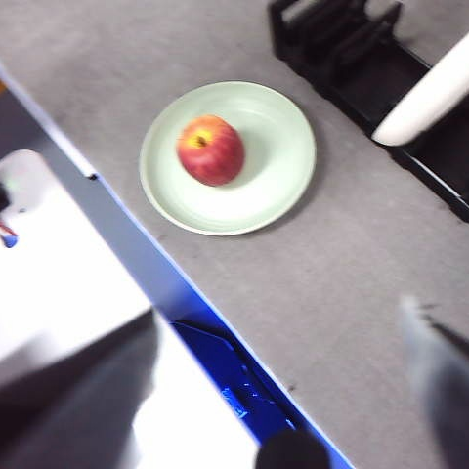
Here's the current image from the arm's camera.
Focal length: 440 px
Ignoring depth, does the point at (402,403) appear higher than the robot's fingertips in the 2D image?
No
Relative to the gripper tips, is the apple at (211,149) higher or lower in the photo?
Higher
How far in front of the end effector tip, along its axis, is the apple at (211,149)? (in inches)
13.6 in
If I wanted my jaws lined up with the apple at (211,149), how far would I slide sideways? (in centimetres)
7.6 cm left
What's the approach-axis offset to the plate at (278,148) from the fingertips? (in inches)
16.2 in
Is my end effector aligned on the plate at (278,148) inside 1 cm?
No
